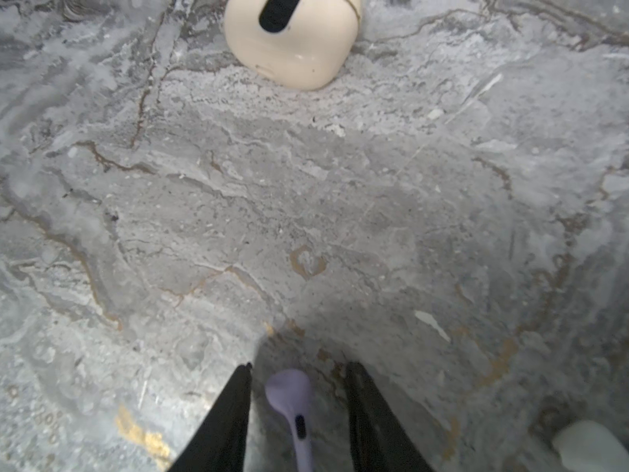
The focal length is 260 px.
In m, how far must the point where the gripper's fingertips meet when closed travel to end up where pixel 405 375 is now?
0.04

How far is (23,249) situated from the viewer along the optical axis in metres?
0.12

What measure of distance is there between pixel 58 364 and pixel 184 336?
0.06 metres

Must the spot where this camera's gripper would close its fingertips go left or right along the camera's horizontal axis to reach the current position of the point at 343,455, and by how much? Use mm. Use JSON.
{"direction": "right", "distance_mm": 17}

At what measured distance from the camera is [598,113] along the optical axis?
10.8 cm

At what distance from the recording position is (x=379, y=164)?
0.11 metres

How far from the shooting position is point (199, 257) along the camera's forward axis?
11.0cm

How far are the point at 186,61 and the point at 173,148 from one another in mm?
43

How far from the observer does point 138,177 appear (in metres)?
0.12

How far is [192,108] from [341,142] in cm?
7.1

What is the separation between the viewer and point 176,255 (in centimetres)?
11.0

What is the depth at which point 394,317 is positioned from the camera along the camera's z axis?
0.337ft

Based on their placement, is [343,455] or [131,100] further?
[131,100]

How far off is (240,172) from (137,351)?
82mm

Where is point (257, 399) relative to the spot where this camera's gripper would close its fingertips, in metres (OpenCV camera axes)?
(-0.015, 0.010, 0.006)

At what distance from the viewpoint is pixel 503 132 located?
11.0 centimetres

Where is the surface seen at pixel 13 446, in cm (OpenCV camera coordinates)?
(-12.5, 8.2, 10.3)

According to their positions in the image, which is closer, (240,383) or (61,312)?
(240,383)

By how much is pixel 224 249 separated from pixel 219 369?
0.04 meters

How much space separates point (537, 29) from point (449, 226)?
3.46 inches

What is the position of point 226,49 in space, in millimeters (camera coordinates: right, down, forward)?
(-43, -84, 122)

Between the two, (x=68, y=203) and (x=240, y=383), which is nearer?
(x=240, y=383)

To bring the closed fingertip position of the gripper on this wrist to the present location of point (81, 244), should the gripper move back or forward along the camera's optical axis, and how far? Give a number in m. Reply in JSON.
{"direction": "forward", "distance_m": 0.018}

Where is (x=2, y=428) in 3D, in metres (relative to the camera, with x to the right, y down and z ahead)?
(-0.132, 0.076, 0.104)

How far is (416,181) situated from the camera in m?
0.11
